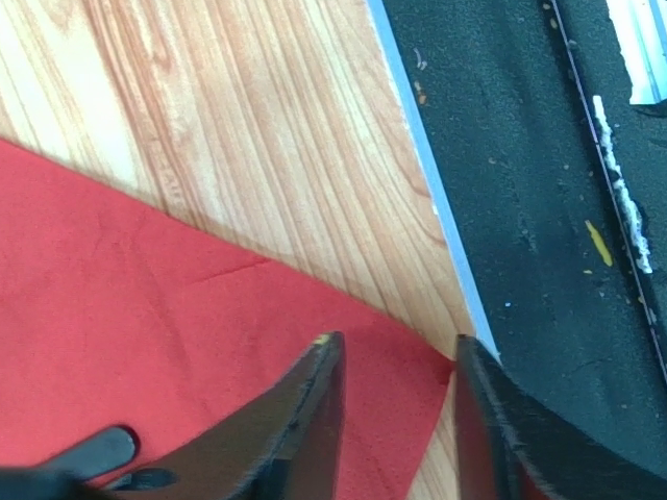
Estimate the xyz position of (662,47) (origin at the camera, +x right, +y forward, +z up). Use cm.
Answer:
(6.8, 13.4, 4.2)

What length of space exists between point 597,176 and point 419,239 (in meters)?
0.04

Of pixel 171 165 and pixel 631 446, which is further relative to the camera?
pixel 171 165

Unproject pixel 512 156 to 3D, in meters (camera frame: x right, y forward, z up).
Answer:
(0.041, 0.151, 0.021)

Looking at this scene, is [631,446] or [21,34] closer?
[631,446]

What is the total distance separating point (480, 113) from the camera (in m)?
0.15

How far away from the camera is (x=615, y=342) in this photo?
0.15 metres

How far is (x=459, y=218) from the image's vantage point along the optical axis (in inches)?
6.15

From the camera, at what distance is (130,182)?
18.2cm

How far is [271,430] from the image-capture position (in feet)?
0.30

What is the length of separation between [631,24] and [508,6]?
0.03 meters

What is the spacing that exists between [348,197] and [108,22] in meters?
0.07

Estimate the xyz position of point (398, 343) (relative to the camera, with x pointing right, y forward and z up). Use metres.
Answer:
(0.016, 0.163, -0.023)

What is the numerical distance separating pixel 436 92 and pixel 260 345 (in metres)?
0.08

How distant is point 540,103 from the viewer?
0.15 meters

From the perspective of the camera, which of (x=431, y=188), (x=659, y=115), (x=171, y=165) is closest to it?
(x=659, y=115)

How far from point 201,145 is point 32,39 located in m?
0.05

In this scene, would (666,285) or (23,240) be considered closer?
(666,285)

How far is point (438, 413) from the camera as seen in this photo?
6.42 inches

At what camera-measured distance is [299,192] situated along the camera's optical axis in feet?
0.55

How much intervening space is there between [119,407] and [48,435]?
2.7cm

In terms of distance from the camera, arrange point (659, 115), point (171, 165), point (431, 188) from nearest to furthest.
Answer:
point (659, 115), point (431, 188), point (171, 165)

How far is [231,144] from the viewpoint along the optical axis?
0.17 m
